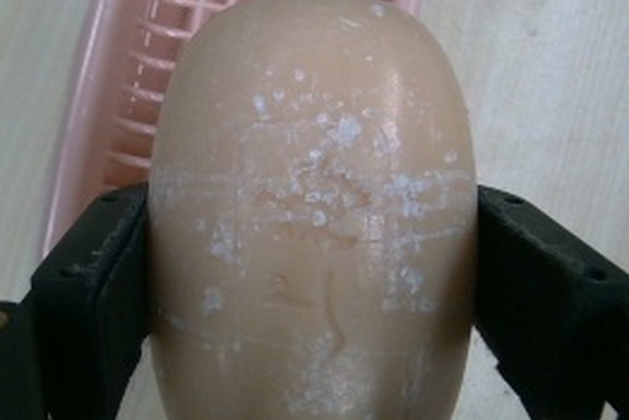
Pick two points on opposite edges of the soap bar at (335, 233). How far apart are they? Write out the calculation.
Real size ≈ 5.1 cm
Edges: (150, 233), (474, 233)
Size in pixels = 474 − 150 = 324 px
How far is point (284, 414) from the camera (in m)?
0.07
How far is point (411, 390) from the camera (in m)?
0.08
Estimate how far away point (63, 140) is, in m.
0.14
